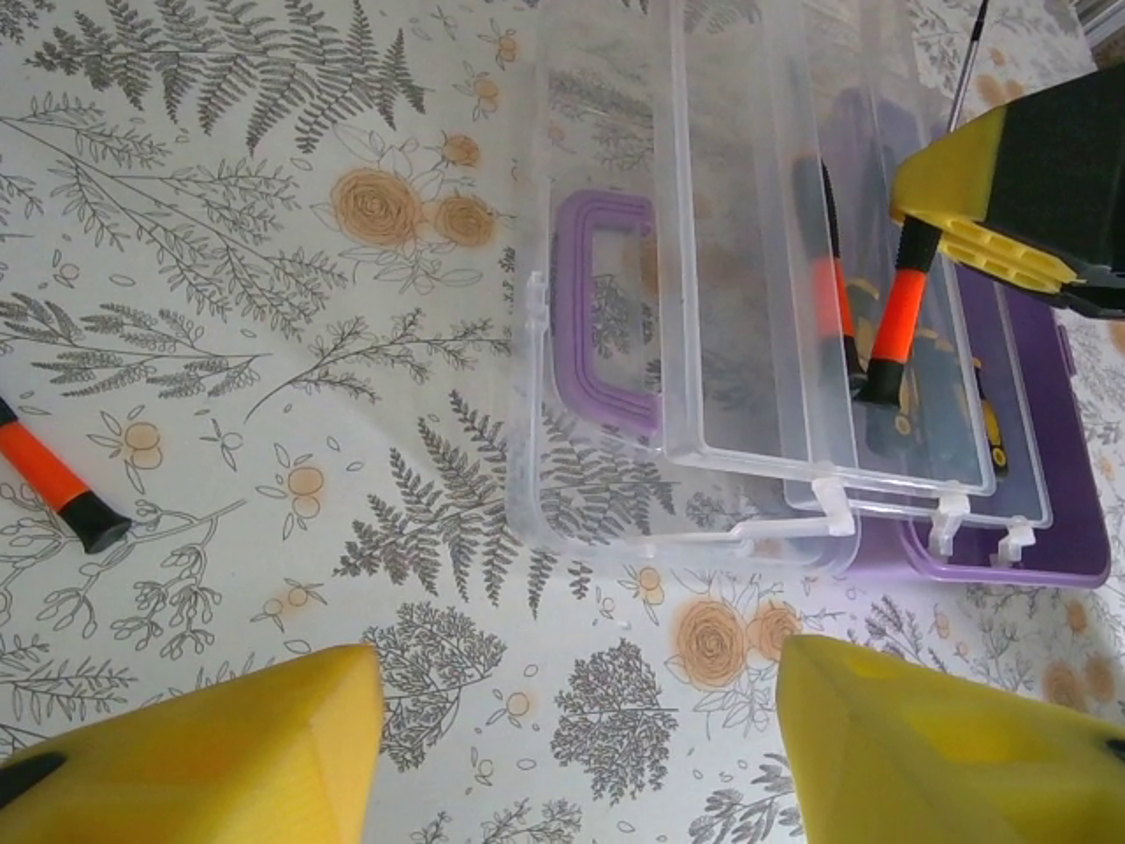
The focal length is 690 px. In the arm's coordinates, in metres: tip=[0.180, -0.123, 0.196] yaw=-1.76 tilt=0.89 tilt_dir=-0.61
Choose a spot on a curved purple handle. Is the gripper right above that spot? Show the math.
Curved purple handle: at (607, 308)
Going straight down, the gripper lands at: (357, 670)
Offset right in the picture ≈ 0.109 m
Offset up in the picture ≈ 0.171 m
Picture right, in the arm's axes = (cos(yaw), sin(yaw)) = (cos(-1.76), sin(-1.76)) = (-0.188, -0.982)
Picture up, in the arm's axes = (-sin(yaw), cos(yaw)) = (0.982, -0.188)
Move = offset right × picture right + offset up × picture up = 0.109 × (-0.188, -0.982) + 0.171 × (0.982, -0.188) = (0.147, -0.139) m
Target = tip + move = (0.180, -0.123) + (0.147, -0.139) = (0.327, -0.262) m
Distance to move = √(0.147² + (-0.139)²) = 0.202 m
Lined up (within 0.02 m)? 0.202 ≥ 0.02, so no
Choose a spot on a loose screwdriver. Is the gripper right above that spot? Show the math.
Loose screwdriver: at (53, 479)
Going straight down, the gripper lands at: (357, 670)
Offset right in the picture ≈ -0.103 m
Offset up in the picture ≈ 0.059 m
Picture right, in the arm's axes = (cos(yaw), sin(yaw)) = (cos(-1.76), sin(-1.76)) = (-0.188, -0.982)
Picture up, in the arm's axes = (-sin(yaw), cos(yaw)) = (0.982, -0.188)
Move = offset right × picture right + offset up × picture up = -0.103 × (-0.188, -0.982) + 0.059 × (0.982, -0.188) = (0.077, 0.090) m
Target = tip + move = (0.180, -0.123) + (0.077, 0.090) = (0.257, -0.033) m
Distance to move = √(0.077² + 0.090²) = 0.118 m
Lined up (within 0.02 m)? 0.118 ≥ 0.02, so no
